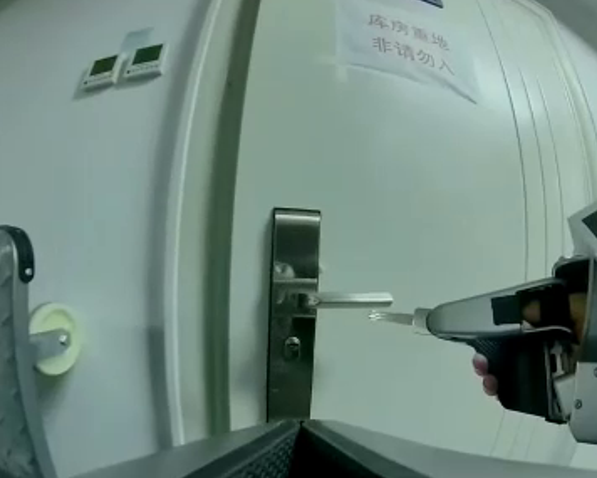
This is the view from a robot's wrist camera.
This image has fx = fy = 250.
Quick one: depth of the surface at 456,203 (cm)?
approx. 41.3 centimeters
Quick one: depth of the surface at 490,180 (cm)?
approx. 43.1 centimeters
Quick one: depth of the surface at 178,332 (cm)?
approx. 35.8 centimeters
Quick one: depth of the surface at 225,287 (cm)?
approx. 36.0 centimeters
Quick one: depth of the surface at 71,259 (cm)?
approx. 37.9 centimeters
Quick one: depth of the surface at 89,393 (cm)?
approx. 33.7 centimeters
